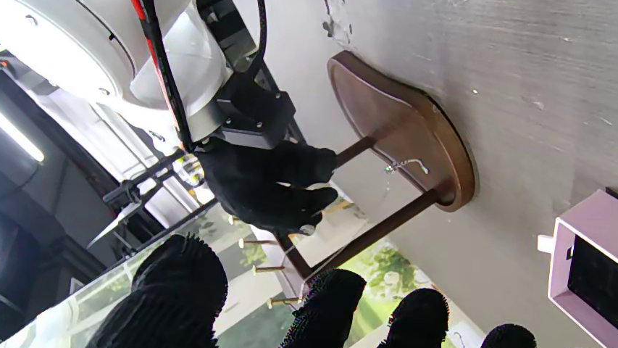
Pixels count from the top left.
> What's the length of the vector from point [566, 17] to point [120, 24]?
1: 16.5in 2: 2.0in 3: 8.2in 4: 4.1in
3
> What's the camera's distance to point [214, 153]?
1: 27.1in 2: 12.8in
2
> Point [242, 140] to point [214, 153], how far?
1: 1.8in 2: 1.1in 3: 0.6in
1
